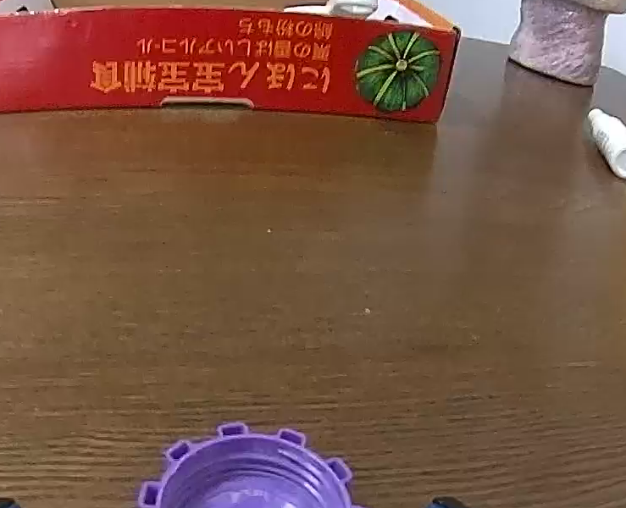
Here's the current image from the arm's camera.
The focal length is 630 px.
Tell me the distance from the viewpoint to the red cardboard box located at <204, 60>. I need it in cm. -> The red cardboard box located at <204, 60> sits about 39.3 cm away.
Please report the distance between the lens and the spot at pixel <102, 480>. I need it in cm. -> I'd estimate 16.5 cm.
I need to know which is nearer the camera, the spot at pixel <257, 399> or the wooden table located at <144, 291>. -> That would be the spot at pixel <257, 399>.
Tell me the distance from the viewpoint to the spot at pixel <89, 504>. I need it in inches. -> Roughly 6.2 in from the viewpoint.
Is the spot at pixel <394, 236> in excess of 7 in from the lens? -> Yes.
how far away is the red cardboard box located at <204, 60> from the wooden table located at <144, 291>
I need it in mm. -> They're about 207 mm apart.
